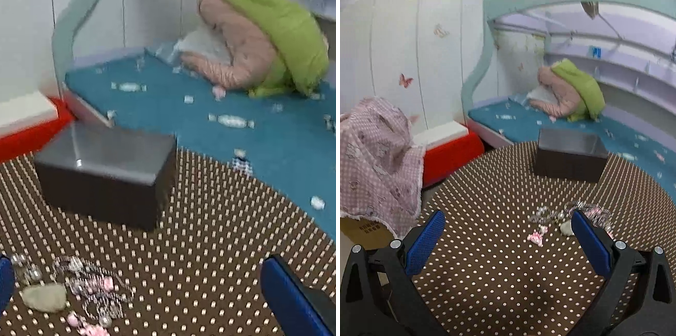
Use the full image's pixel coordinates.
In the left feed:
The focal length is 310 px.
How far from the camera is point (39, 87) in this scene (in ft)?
4.844

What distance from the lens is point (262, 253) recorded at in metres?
0.305

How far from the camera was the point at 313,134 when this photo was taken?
106.0cm

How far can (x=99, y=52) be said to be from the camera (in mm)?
1573

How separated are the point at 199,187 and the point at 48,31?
135.1 cm

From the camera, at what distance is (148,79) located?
1.439 metres

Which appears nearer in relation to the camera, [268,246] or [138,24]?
[268,246]

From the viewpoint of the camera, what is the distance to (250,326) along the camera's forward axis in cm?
23.8

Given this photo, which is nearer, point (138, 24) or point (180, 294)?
point (180, 294)

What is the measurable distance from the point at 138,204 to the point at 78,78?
1310 millimetres

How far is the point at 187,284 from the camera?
276mm

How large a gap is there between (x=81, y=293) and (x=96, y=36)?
5.019ft

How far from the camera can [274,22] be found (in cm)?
117.6

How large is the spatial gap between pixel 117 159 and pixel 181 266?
128 mm

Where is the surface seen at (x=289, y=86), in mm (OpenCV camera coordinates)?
(570, -375, 1321)

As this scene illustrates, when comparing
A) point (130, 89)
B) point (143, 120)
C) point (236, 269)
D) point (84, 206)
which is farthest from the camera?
point (130, 89)

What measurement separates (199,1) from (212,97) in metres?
0.545

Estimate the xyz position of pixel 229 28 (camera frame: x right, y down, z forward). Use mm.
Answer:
(286, -622, 1261)

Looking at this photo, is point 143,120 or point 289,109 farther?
point 289,109

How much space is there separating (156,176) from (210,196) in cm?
10.5

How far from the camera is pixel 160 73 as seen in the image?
1502 mm

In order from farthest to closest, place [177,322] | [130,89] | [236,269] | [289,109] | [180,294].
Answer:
[130,89], [289,109], [236,269], [180,294], [177,322]

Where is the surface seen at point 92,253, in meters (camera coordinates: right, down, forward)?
(-0.077, 0.088, 0.302)
